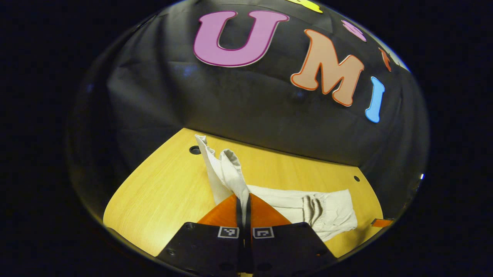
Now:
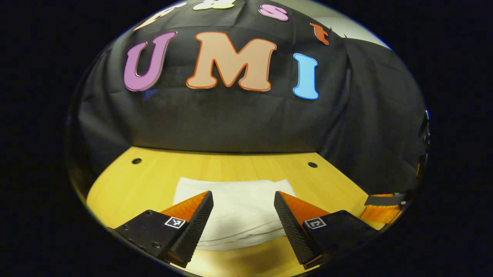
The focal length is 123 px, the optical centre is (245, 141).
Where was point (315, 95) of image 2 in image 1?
[377, 119]
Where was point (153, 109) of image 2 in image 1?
[236, 93]
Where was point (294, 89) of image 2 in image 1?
[366, 110]
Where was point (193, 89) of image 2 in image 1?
[295, 86]
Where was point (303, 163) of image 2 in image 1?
[351, 176]
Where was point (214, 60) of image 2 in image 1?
[320, 64]
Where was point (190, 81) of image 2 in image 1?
[295, 78]
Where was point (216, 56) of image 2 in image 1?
[323, 60]
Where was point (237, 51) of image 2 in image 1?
[339, 62]
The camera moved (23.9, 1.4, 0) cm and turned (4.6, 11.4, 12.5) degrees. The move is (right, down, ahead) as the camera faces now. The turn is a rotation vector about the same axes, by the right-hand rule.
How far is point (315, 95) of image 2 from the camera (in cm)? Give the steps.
In image 1: (377, 119)
Lens distortion: too large to triangulate
Estimated depth ≈ 49.7 cm
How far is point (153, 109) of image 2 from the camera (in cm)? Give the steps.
In image 1: (236, 93)
Lens distortion: too large to triangulate
Estimated depth ≈ 39.8 cm
